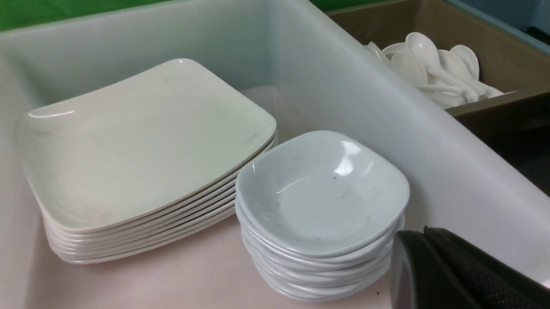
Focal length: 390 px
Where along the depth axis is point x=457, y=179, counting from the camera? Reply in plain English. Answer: Roughly 26.6 cm from the viewpoint.
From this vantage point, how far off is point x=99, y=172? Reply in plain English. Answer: Estimated at 40.1 cm.
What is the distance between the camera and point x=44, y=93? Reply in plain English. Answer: It's roughly 49.9 cm from the lens.
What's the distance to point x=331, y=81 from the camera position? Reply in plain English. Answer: 41.4 cm from the camera.
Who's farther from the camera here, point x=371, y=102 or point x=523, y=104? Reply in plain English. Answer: Point x=523, y=104 is further.
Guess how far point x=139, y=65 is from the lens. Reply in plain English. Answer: It's roughly 52.1 cm from the lens.
